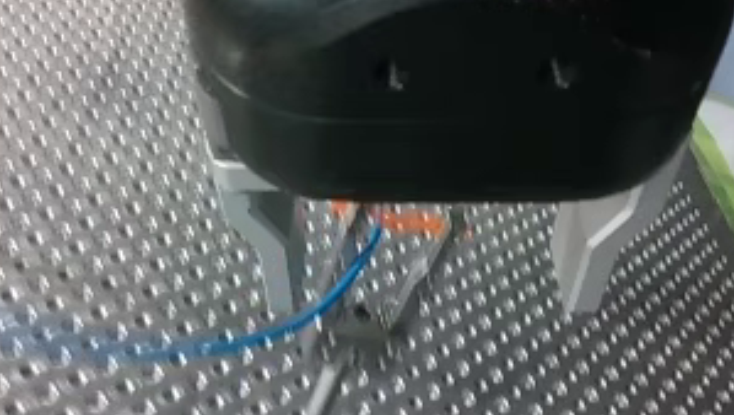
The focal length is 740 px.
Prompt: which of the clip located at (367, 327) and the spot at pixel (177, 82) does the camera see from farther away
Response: The spot at pixel (177, 82) is the more distant one.

